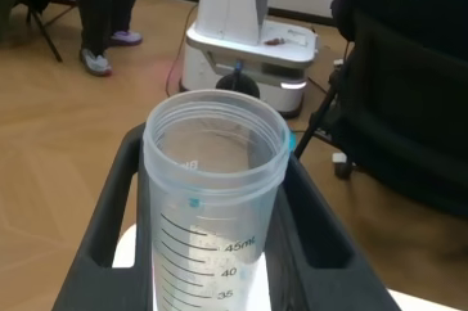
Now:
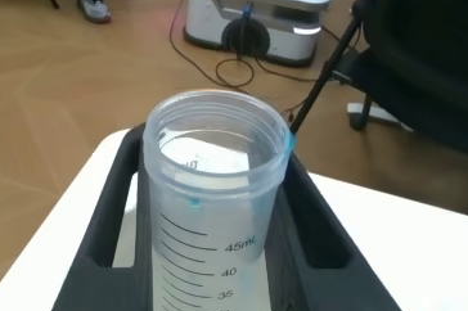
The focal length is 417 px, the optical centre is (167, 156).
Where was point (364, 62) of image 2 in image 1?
[342, 125]
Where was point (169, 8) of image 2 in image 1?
[165, 61]
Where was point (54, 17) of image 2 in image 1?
[58, 70]
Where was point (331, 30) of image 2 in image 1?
[317, 82]
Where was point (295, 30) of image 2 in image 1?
[282, 85]
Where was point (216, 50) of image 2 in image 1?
hidden
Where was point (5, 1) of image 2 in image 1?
[12, 55]
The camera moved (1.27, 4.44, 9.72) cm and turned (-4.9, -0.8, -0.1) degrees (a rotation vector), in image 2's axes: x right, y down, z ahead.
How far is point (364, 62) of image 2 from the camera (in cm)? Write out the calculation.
Same point in image 1: (342, 125)
Lens distortion: small
With the camera's turn undone = (342, 125) rotated by (4.9, 0.8, 0.1) degrees = (351, 89)
Disparity in y = 89 − 62 = 27 px
Pixels from centre = 89 − 156 = -67 px
Depth = (focal length × move down − pixels from centre × move ahead) / disparity = (417 × 4.44 − (-67) × 9.72) / 27 = (1851.48 − (-651.24)) / 27 = 2502.72 / 27 = 92.7 cm
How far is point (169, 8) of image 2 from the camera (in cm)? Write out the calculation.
Same point in image 1: (165, 61)
Lens distortion: small
With the camera's turn undone = (165, 61) rotated by (4.9, 0.8, 0.1) degrees = (171, 23)
Disparity in y = 23 − 8 = 15 px
Pixels from centre = 23 − 156 = -133 px
Depth = (focal length × move down − pixels from centre × move ahead) / disparity = (417 × 4.44 − (-133) × 9.72) / 15 = (1851.48 − (-1292.76)) / 15 = 3144.24 / 15 = 209.6 cm
